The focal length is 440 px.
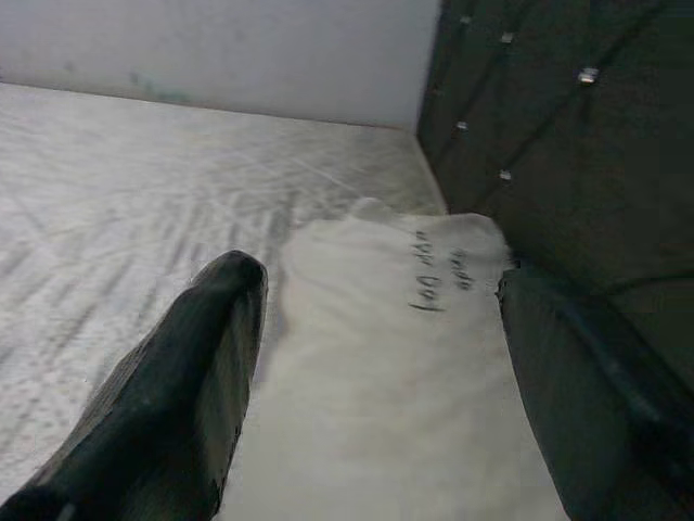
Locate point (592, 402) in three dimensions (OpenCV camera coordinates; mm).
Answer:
(38, 22, 68)

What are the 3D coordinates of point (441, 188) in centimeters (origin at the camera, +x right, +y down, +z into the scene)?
(22.3, -15.6, 102.3)

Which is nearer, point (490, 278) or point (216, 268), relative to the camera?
point (216, 268)

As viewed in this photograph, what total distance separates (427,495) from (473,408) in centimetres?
7.8

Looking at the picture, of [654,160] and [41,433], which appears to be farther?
[41,433]

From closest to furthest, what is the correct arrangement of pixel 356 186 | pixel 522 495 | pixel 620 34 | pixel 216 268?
pixel 216 268 < pixel 522 495 < pixel 620 34 < pixel 356 186

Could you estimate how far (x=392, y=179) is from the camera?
42.44 inches

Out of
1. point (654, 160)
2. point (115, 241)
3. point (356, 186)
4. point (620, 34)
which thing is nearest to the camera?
point (654, 160)

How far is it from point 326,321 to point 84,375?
1.030 feet

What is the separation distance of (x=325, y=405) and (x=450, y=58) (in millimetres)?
936

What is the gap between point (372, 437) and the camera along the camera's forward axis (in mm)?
335

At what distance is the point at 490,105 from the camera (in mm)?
767

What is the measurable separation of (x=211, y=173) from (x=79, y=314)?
47.6 centimetres

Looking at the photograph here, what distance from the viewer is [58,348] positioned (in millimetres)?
557

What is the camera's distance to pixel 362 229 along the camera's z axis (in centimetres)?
58.2

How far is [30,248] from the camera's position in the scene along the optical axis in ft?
2.33

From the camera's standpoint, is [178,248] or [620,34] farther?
[178,248]

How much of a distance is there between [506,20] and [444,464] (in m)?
0.71

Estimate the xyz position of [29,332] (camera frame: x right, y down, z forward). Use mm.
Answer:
(-404, 98, 573)

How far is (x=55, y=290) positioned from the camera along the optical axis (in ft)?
2.10

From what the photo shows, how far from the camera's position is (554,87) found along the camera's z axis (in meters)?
0.56

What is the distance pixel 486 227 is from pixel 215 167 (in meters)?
0.66

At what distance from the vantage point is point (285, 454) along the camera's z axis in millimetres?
347
